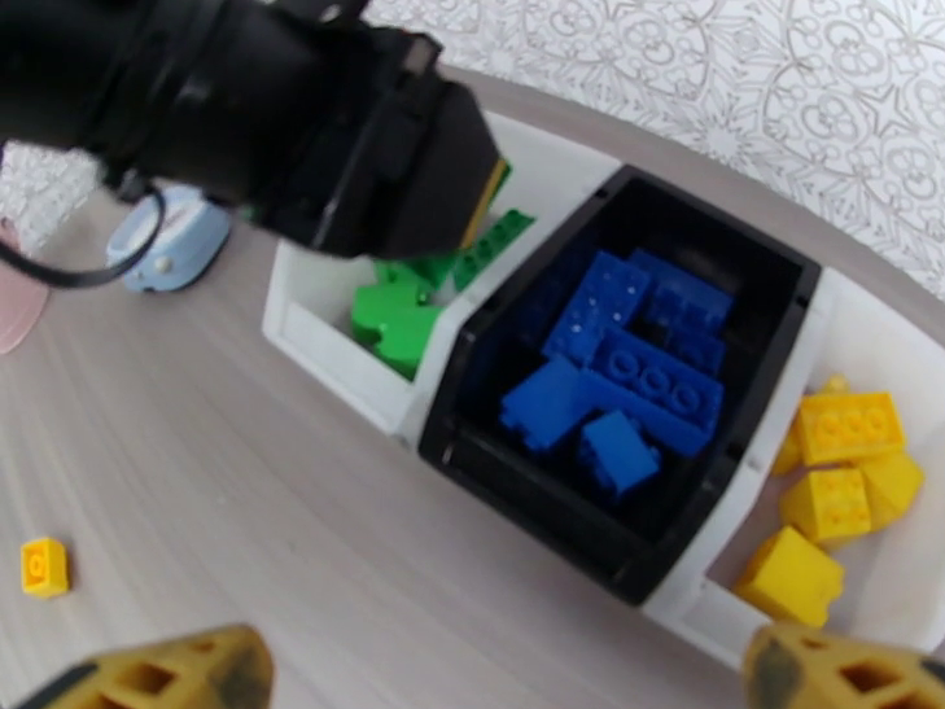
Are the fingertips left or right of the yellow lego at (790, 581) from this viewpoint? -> left
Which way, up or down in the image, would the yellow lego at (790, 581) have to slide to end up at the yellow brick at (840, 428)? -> up
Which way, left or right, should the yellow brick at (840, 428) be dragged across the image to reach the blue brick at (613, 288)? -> left
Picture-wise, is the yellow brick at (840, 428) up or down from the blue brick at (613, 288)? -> down
